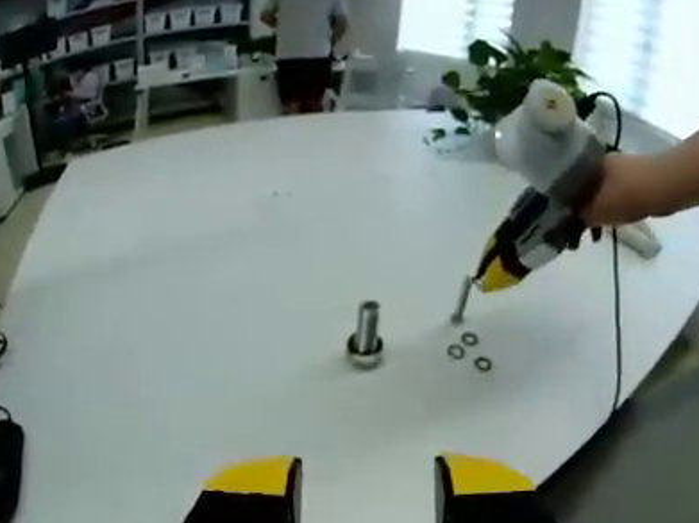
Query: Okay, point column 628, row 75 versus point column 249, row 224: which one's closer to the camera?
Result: point column 249, row 224
